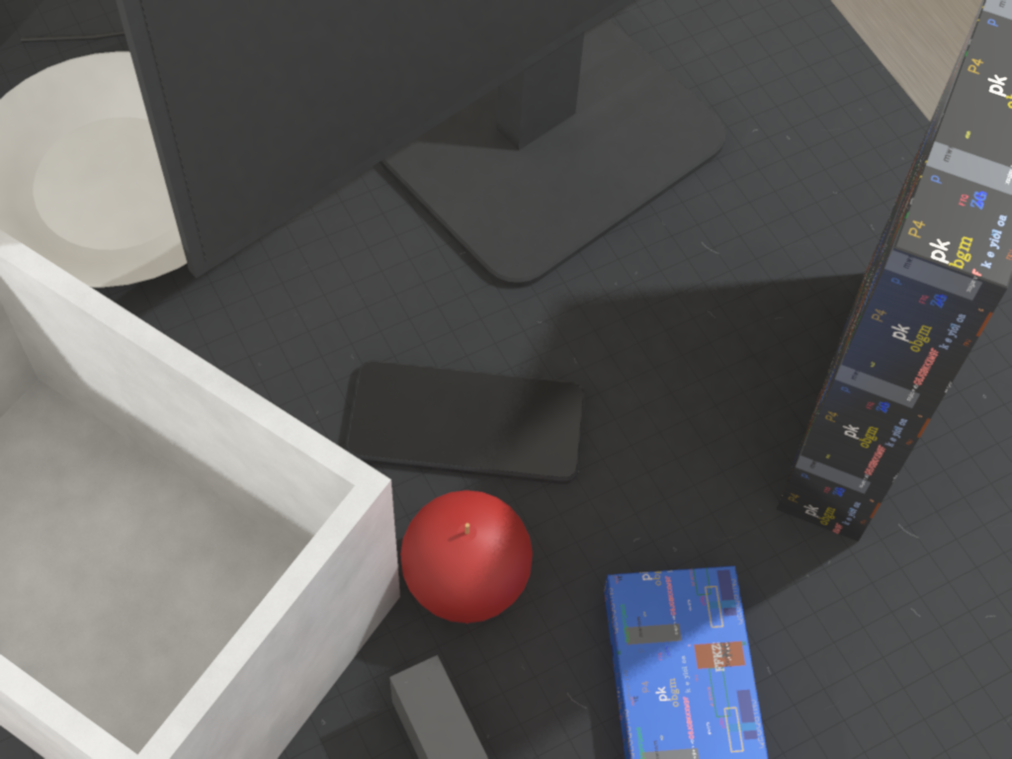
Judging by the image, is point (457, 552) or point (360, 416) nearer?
point (457, 552)

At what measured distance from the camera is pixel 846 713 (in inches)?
36.74

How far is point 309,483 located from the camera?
33.54 inches

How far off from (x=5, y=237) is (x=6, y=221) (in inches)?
8.01

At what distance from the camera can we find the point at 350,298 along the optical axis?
106.5cm

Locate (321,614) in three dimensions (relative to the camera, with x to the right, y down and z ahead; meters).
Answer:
(-0.099, 0.127, 0.832)

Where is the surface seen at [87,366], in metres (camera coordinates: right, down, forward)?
(-0.254, -0.008, 0.934)

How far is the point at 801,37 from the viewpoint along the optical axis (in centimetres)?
119.3

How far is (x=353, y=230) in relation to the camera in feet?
3.584

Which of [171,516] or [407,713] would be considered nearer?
[407,713]

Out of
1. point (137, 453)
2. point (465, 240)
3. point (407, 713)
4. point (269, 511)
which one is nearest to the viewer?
point (407, 713)

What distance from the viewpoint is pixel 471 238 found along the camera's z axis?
1080 millimetres

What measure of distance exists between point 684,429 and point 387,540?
0.815 feet

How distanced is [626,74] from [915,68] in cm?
125.8

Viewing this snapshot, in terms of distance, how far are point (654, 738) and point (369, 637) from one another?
0.185 metres

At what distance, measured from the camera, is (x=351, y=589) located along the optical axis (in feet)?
2.810

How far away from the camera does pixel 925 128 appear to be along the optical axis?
1153 millimetres

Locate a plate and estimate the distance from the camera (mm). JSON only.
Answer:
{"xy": [86, 173], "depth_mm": 1104}
